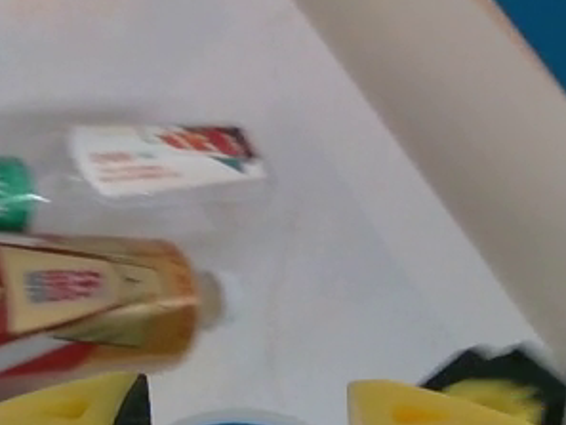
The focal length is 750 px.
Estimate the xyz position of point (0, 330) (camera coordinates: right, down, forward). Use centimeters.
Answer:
(-10.8, 4.5, 28.5)

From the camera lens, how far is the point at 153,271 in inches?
13.65

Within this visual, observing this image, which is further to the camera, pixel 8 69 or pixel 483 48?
pixel 483 48

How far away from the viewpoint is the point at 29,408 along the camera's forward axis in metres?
0.08

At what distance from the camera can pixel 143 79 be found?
0.51 m

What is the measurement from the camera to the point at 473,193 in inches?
29.36

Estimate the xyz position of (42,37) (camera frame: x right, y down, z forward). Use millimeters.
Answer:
(-154, -112, 464)

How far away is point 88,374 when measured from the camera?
1.074 feet

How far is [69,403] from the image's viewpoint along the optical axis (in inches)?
3.32

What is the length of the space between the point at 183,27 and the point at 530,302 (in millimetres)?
430

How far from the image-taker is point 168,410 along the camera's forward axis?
395 millimetres

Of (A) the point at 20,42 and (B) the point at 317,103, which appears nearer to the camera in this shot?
(A) the point at 20,42

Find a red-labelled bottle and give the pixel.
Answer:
(29,307)

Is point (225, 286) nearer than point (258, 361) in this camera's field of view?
Yes

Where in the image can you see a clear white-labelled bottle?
[141, 159]

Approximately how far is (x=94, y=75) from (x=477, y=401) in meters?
0.36

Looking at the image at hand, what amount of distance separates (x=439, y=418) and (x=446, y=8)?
0.67 metres

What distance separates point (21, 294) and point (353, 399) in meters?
0.23

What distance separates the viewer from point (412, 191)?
66.7cm
